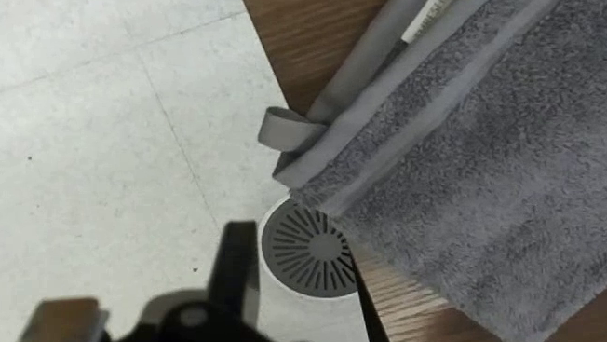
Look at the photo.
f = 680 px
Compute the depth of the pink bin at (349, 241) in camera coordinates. I can't tell, because I don't see any pink bin.
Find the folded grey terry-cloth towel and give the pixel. (553, 114)
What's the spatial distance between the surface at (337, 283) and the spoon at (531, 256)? I can't see the spoon here.
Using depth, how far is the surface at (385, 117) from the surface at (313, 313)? About 109.2 cm
